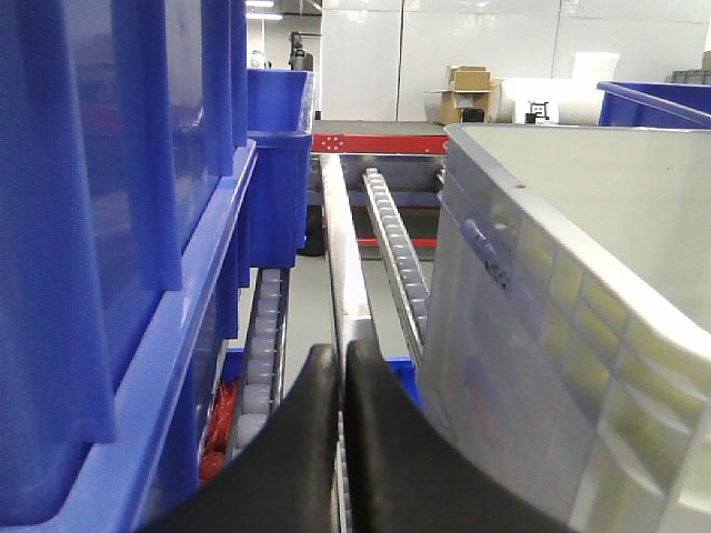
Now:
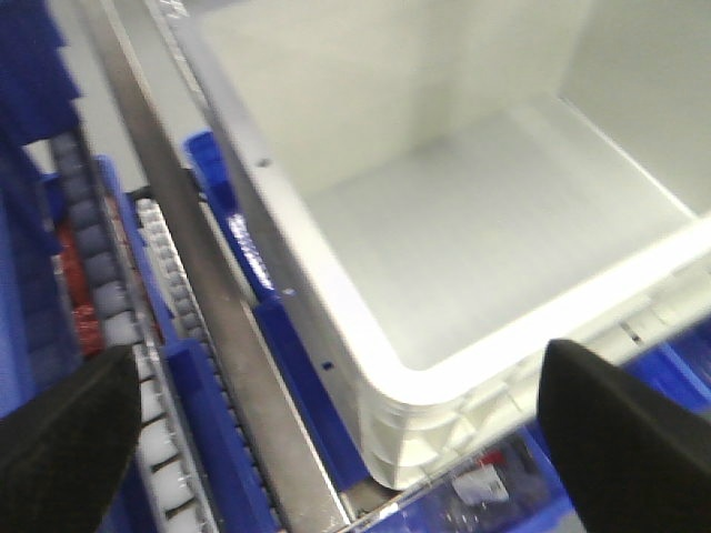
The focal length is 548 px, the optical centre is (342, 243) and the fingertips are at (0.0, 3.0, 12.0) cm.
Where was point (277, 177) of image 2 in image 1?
[534, 197]
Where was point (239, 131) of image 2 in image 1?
[494, 172]
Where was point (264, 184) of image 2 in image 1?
[519, 196]
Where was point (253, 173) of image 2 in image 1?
[509, 190]
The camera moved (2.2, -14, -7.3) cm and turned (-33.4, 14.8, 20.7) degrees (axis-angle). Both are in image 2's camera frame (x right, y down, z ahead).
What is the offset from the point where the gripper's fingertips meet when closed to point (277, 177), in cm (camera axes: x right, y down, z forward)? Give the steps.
In image 1: (534, 197)
Lens distortion: small
Without the rotation = (534, 197) rotated by (33.4, -14.8, -20.7) degrees = (314, -229)
Parallax in y = -229 − 177 = -406 px
Pixels from centre = -229 − 243 = -472 px
Depth = (focal length × move down − pixels from centre × move ahead) ÷ parallax = (548 × (-14) − (-472) × (-7.3)) ÷ (-406) = (-7672 − 3445.6) ÷ (-406) = -11117.6 ÷ (-406) = 27.4 cm
Right of the camera = (x − centre x) × depth ÷ focal length = (277 − 342) × 27.4 ÷ 548 = -3.2 cm
Down from the camera = (y − centre y) × depth ÷ focal length = (177 − 243) × 27.4 ÷ 548 = -3.3 cm
From the fingertips = (right, down, depth) − fingertips = (-3.2, -3.3, 27.4) − (0.0, 3.0, 12.0) = (-3.2, -6.3, 15.4) cm
Between the fingers? no
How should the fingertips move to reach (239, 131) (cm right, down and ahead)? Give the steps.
In image 1: (494, 172)
Lens distortion: small
Without the rotation = (494, 172) rotated by (33.4, -14.8, -20.7) degrees = (257, -256)
Parallax in y = -256 − 131 = -387 px
Pixels from centre = -256 − 243 = -499 px
Depth = (focal length × move down − pixels from centre × move ahead) ÷ parallax = (548 × (-14) − (-499) × (-7.3)) ÷ (-387) = (-7672 − 3642.7) ÷ (-387) = -11314.7 ÷ (-387) = 29.2 cm
Right of the camera = (x − centre x) × depth ÷ focal length = (239 − 342) × 29.2 ÷ 548 = -5.5 cm
Down from the camera = (y − centre y) × depth ÷ focal length = (131 − 243) × 29.2 ÷ 548 = -6.0 cm
From the fingertips = (right, down, depth) − fingertips = (-5.5, -6.0, 29.2) − (0.0, 3.0, 12.0) = (-5.5, -9.0, 17.2) cm
Between the fingers? no
